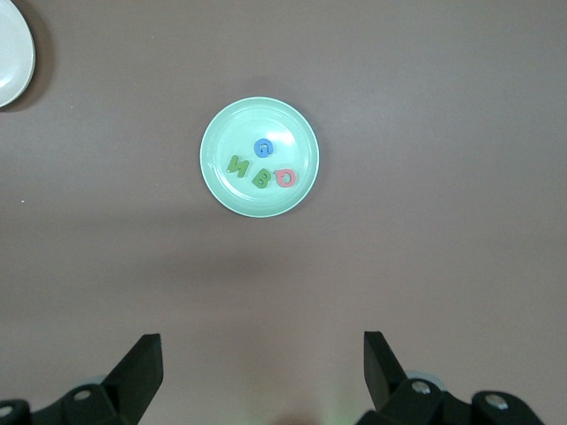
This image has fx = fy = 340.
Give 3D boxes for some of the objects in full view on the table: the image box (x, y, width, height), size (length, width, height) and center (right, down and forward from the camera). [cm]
- mint green plate: [200, 97, 119, 121]; [19.4, 19.3, 1.9]; [-4.0, -9.2, 58.5] cm

